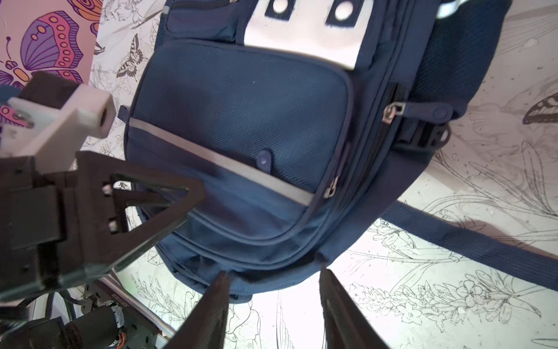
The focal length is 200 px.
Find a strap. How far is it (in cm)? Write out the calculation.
Position in the image: (477, 250)
Edge pixels: (468, 257), (477, 232)
Span in pixels = √((477 − 468)² + (257 − 232)²) = 27 px
Real span ≈ 2.4 cm
Depth = focal length × real span ÷ span in pixels = 200 × 2.4 ÷ 27 = 17.8 cm
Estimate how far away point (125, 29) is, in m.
0.40
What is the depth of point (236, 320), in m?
0.28
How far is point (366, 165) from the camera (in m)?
0.15
